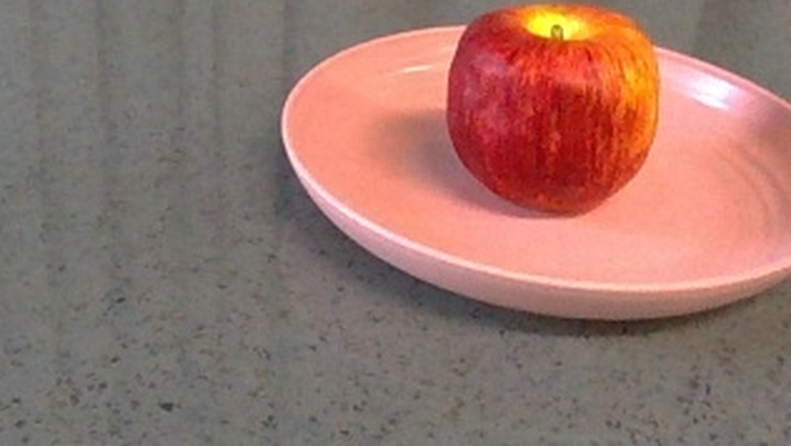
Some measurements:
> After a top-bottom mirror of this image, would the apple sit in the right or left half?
Right
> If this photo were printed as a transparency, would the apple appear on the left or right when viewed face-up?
Right
